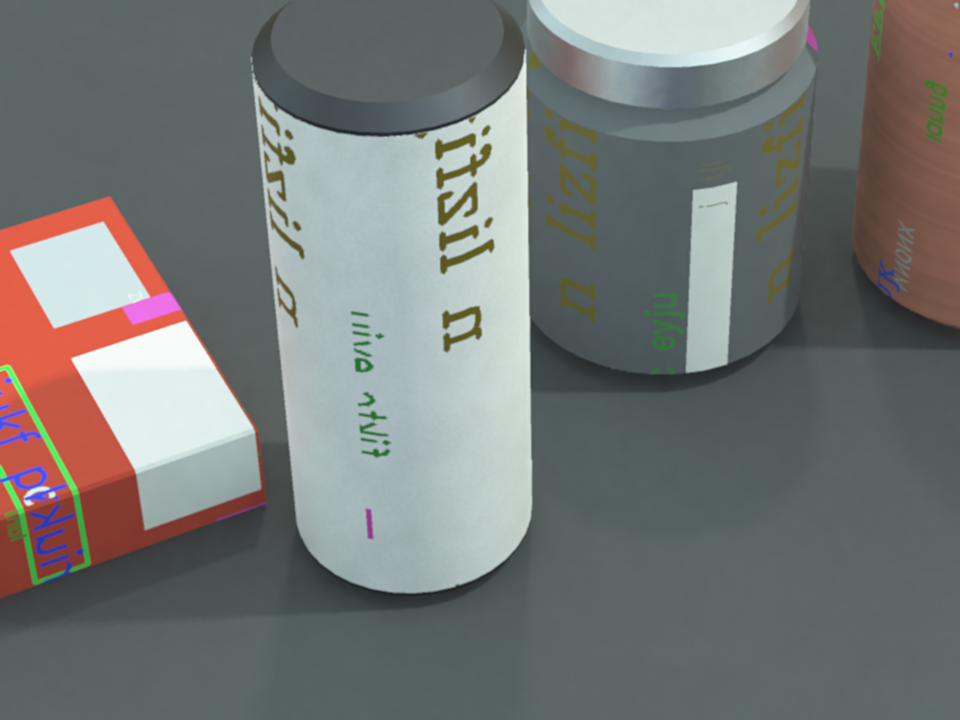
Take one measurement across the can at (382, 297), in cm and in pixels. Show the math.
Real size ≈ 5.2 cm
Endpoints: (275, 299), (528, 295)
Size in the image = √((528 − 275)² + (299 − 295)²) = 253 px
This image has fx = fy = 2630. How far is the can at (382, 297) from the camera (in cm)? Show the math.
Distance from the camera = focal length × real size ÷ size in the image = 2630 × 5.2 ÷ 253 = 54.1 cm
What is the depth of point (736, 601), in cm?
57.5
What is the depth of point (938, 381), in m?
0.63
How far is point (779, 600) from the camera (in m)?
0.57
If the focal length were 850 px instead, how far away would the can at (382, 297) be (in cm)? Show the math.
Distance from the camera = focal length × real size ÷ size in the image = 850 × 5.2 ÷ 253 = 17.5 cm
